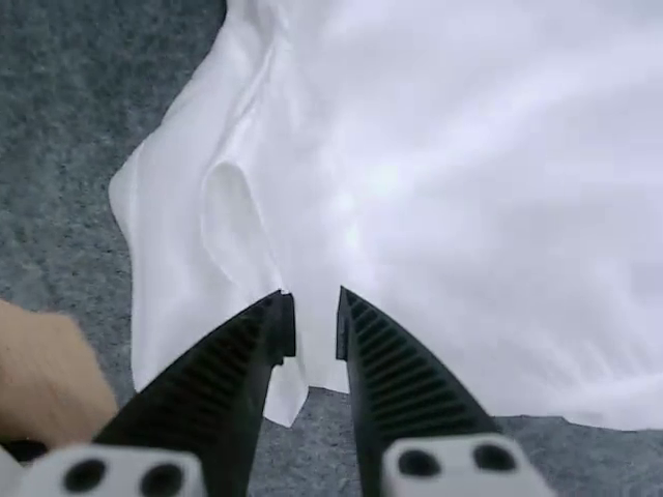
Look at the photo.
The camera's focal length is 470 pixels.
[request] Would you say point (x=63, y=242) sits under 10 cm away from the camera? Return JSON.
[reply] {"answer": false}
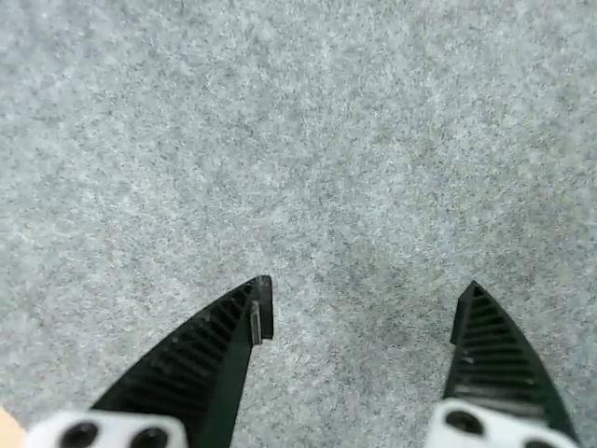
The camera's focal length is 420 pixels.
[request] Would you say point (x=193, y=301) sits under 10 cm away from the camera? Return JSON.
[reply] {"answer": false}
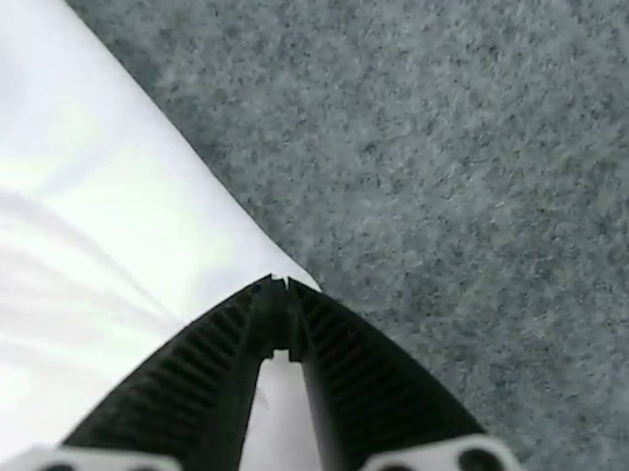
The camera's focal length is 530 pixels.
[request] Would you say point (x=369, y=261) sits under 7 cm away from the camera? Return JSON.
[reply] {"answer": false}
